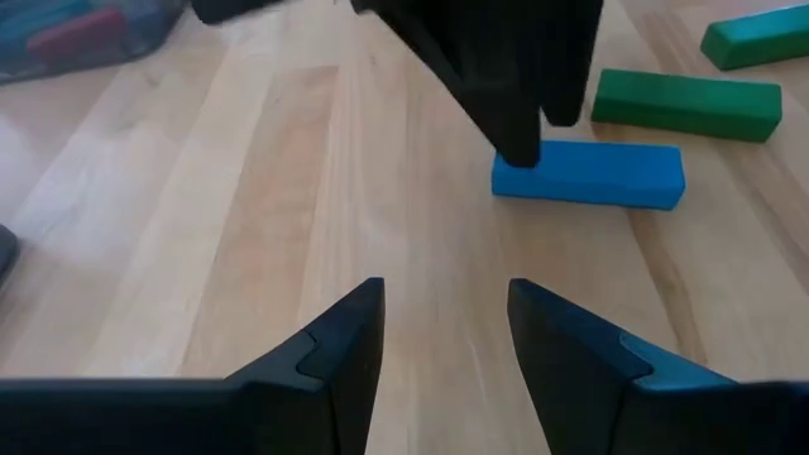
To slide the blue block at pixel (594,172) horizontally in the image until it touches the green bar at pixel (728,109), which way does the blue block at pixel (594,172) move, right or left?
Right

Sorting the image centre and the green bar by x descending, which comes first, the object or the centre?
The object

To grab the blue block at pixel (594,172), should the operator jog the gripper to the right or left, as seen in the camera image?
Right

